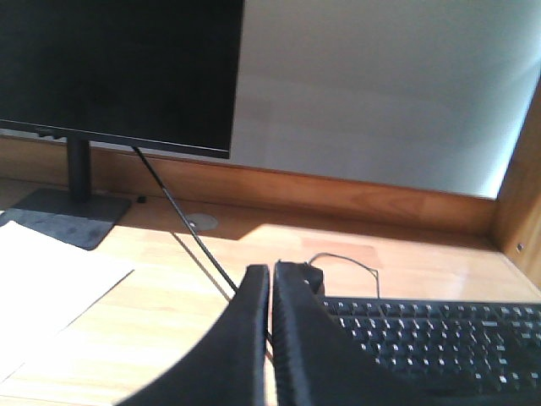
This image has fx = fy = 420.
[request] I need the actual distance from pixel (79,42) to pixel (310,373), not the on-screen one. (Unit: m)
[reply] The distance is about 0.623m.
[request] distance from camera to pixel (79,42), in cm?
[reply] Around 57.6cm.
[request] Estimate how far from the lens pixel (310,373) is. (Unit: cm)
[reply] 6.5cm, roughly.
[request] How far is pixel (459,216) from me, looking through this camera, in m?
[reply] I'd estimate 0.860m.
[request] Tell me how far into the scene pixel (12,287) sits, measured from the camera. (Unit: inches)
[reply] 20.3in.
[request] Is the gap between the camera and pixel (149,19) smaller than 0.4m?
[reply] nope
